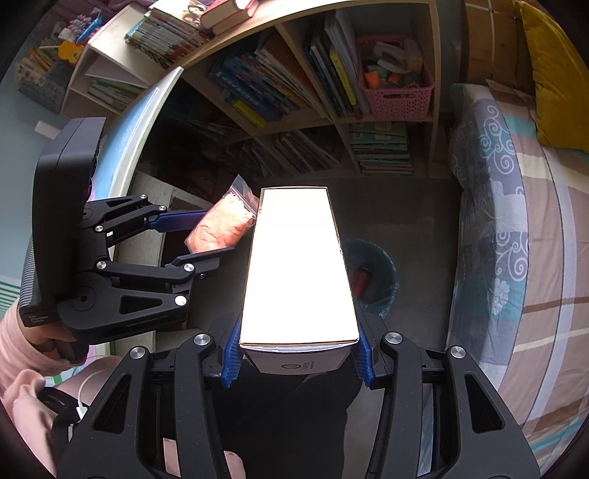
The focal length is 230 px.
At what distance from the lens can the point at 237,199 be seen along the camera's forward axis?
0.578ft

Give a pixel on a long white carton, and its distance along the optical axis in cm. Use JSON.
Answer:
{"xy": [298, 265], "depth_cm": 10.5}

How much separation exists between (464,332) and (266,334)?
56.9 cm

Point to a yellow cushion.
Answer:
(552,70)

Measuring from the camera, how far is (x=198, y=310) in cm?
108.7

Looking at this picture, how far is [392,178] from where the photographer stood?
0.842m

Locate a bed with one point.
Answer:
[515,221]

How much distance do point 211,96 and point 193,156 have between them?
401 millimetres

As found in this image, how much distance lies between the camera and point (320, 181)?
977mm

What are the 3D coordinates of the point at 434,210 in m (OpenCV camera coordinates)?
(0.533, -0.116, 0.749)

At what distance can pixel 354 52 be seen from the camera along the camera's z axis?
360 millimetres

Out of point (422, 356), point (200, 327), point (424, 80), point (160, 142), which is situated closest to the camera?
point (422, 356)

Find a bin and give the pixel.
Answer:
(383, 280)

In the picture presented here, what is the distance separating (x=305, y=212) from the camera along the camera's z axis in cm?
13.3

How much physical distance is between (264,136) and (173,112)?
33.3cm

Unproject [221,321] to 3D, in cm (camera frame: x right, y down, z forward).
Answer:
(-3.2, 3.5, 8.8)

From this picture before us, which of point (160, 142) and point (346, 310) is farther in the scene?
point (160, 142)

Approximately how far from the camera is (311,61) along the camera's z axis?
385mm

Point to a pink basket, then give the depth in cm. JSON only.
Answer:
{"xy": [398, 96], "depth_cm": 40.6}

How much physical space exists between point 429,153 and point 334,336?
2.477 ft

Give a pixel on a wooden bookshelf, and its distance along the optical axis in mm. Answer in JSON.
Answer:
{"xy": [331, 122], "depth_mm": 581}

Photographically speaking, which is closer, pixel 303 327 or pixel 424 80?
pixel 303 327

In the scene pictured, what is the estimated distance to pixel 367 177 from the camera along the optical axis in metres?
0.890
